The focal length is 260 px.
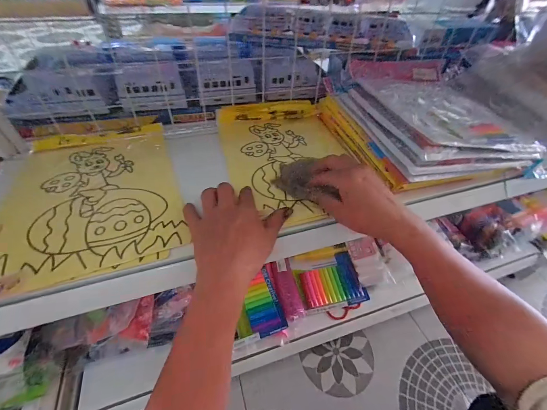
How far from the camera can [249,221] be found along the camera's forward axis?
0.28 meters

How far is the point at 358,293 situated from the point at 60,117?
27.46 inches

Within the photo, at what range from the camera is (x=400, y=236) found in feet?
0.90

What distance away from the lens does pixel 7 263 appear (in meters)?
0.27

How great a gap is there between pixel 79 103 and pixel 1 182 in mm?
168

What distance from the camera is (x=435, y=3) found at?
3.901 ft

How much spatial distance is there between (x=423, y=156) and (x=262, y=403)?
2.002 feet

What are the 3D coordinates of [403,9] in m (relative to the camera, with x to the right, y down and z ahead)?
(0.660, -0.993, 1.295)

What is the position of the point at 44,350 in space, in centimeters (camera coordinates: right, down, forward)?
(-40.2, 25.5, 44.9)

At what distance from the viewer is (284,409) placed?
1.879 ft

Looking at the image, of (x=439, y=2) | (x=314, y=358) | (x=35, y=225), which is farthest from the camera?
(x=439, y=2)

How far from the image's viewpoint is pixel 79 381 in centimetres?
49.3

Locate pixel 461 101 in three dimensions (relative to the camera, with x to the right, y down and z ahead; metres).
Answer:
(0.322, -0.176, 0.437)

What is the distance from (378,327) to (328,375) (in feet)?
0.61

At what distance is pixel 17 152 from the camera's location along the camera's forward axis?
417mm

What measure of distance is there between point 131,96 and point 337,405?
0.77m

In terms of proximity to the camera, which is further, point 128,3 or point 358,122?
point 128,3

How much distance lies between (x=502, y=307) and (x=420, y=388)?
0.49 m

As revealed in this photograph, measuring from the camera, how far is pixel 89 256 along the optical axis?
0.28 m

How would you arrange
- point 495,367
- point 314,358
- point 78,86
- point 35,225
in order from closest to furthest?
point 495,367, point 35,225, point 78,86, point 314,358

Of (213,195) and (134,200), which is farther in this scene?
(134,200)

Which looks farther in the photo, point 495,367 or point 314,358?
point 314,358

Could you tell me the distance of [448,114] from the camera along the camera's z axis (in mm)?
397
